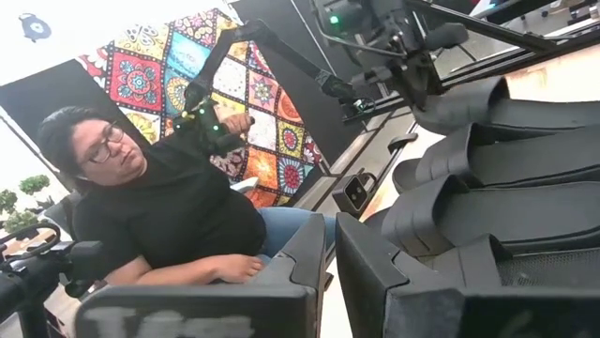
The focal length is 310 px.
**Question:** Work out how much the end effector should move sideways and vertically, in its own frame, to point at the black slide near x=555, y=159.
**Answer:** right: 24.9cm, then down: 4.1cm

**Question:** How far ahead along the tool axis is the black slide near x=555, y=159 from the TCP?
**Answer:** approx. 19.9cm

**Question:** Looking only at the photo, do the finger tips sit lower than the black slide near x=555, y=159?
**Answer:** yes

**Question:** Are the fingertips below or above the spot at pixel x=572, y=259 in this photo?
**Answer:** above

